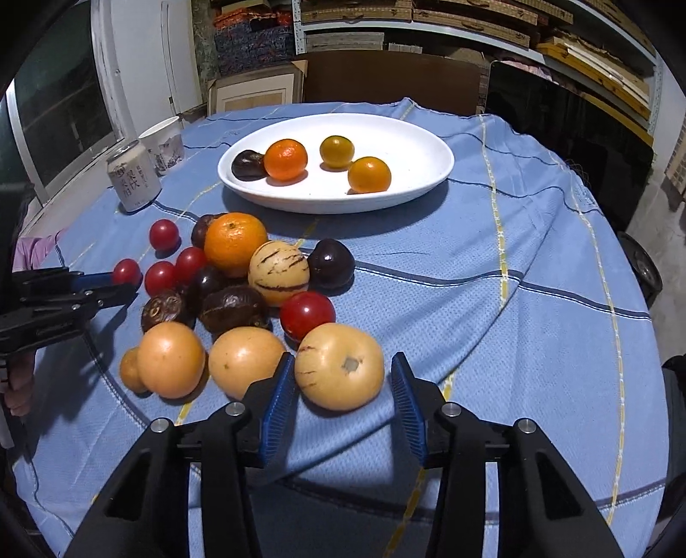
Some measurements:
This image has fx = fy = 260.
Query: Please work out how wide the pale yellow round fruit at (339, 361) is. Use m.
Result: About 0.041 m
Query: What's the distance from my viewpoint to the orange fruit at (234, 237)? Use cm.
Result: About 15.7 cm
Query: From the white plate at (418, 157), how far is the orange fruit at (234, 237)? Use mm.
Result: About 232 mm
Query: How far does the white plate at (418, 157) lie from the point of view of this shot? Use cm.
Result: About 27.4 cm
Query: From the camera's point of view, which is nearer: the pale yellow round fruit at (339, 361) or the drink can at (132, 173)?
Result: The pale yellow round fruit
